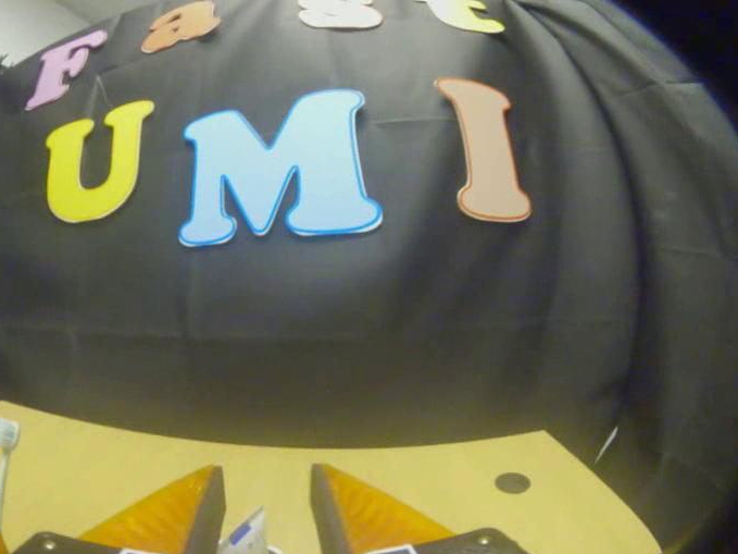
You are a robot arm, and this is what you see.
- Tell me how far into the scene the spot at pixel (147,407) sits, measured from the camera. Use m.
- 0.509 m
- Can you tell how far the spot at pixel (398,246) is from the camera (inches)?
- 21.7 in
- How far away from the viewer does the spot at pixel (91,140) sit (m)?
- 0.565 m
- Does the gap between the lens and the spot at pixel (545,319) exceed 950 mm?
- no
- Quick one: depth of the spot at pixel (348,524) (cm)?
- 8.4 cm
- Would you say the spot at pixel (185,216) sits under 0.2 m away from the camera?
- no
